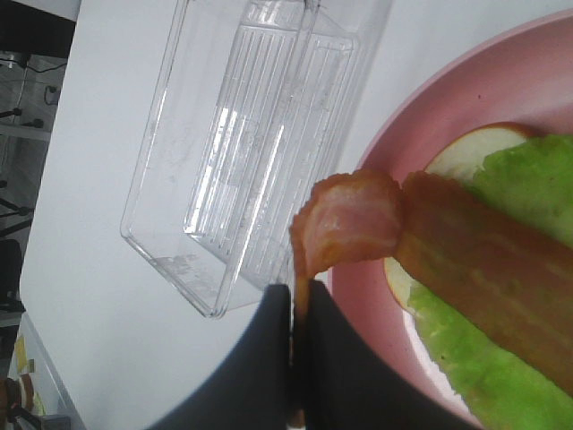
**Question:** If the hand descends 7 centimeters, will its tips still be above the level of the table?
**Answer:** yes

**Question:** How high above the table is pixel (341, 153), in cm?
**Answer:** 0.0

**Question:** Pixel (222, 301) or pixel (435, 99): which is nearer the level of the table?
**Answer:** pixel (435, 99)

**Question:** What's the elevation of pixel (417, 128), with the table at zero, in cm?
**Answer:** 2.0

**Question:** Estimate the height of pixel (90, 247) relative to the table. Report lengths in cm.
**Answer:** 0.0

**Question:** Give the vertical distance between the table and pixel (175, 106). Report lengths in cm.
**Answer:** 2.8

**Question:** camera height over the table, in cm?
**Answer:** 20.8

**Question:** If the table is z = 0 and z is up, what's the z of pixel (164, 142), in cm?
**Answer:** 3.1

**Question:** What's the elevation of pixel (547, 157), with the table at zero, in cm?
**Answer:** 2.7

